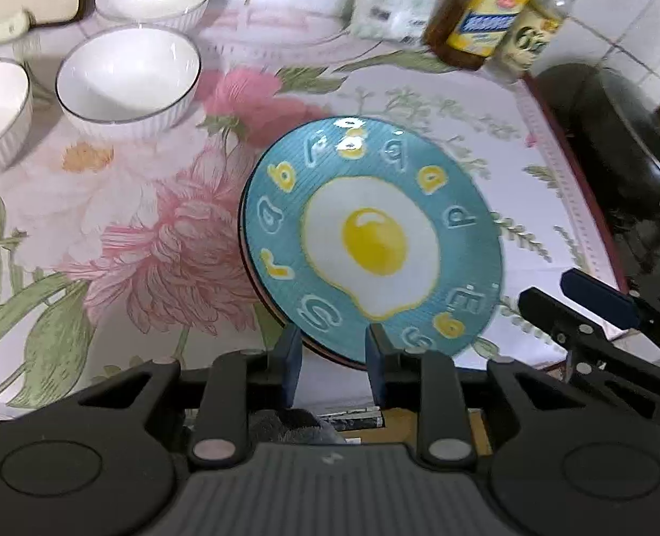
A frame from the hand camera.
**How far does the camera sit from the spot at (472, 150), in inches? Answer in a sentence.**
The estimated depth of the spot at (472, 150) from the camera is 16.4 in.

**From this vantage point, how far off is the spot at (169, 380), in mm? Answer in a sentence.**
Measured from the camera, the spot at (169, 380) is 87 mm away.

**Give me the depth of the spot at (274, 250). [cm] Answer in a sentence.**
The spot at (274, 250) has a depth from the camera of 26.2 cm.

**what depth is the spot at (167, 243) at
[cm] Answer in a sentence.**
The spot at (167, 243) sits 27.5 cm from the camera.

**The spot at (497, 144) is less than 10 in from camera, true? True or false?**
False

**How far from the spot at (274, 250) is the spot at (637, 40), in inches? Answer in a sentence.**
The distance from the spot at (637, 40) to the spot at (274, 250) is 29.6 in.

